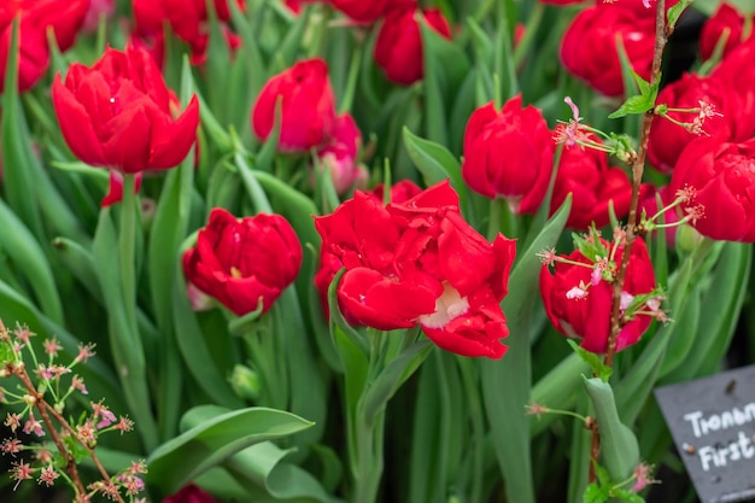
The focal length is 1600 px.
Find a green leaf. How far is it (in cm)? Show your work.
Pixel: (170, 224)
Edge pixels: (158, 326), (187, 60)
Apparent size = √((187 - 158)² + (326 - 60)²) = 268 px
Real size ≈ 14.0 cm
Distance from the camera = focal length × real size / apparent size = 1600 × 14.0 / 268 = 83.6 cm
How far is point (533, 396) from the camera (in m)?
0.81
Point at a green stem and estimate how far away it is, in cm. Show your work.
Pixel: (128, 247)
Edge pixels: (126, 174), (134, 329)
Apparent size = √((134 - 126)² + (329 - 174)²) = 155 px
Real size ≈ 7.8 cm
Distance from the camera = focal length × real size / apparent size = 1600 × 7.8 / 155 = 80.5 cm
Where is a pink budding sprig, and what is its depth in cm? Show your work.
Pixel: (696, 118)
Edge pixels: (653, 112), (723, 116)
Apparent size = √((723 - 653)² + (116 - 112)²) = 70 px
Real size ≈ 2.9 cm
Distance from the camera = focal length × real size / apparent size = 1600 × 2.9 / 70 = 66.3 cm
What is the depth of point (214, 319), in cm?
86.0
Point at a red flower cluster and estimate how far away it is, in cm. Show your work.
Pixel: (421, 270)
Edge pixels: (317, 217), (505, 326)
Apparent size = √((505 - 317)² + (326 - 217)²) = 217 px
Real size ≈ 8.9 cm
Distance from the camera = focal length × real size / apparent size = 1600 × 8.9 / 217 = 65.6 cm
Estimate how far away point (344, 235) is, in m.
0.66
